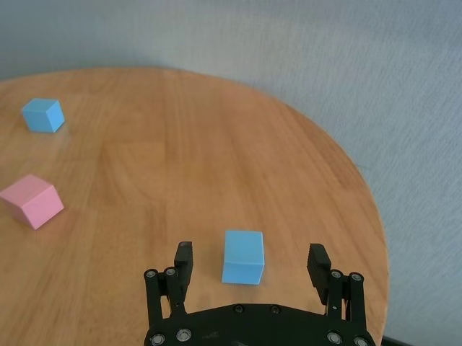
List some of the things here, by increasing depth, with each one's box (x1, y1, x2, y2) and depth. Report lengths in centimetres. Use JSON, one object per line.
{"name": "blue cube", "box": [222, 231, 265, 285], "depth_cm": 20.6}
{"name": "pink cube", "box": [0, 174, 64, 229], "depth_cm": 23.2}
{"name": "blue cube", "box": [22, 99, 65, 133], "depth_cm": 33.7}

